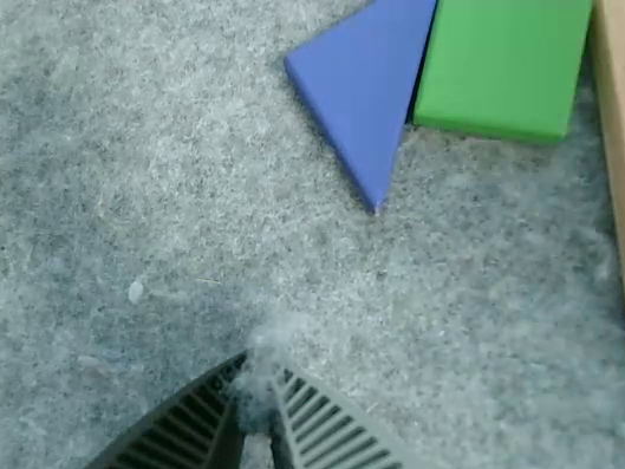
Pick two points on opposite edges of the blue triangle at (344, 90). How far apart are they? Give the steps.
Physical span ≈ 3.2 cm
Opposite edges: (289, 77), (409, 107)
Span in the image = √((409 − 289)² + (107 − 77)²) = 124 px
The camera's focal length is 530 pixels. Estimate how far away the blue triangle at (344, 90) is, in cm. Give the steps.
Depth = focal length × physical span ÷ span in the image = 530 × 3.2 ÷ 124 = 13.7 cm
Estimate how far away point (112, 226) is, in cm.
15.1
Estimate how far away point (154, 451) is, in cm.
9.7
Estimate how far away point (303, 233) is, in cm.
14.1
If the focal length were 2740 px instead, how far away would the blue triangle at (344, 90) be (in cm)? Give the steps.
Depth = focal length × physical span ÷ span in the image = 2740 × 3.2 ÷ 124 = 70.7 cm
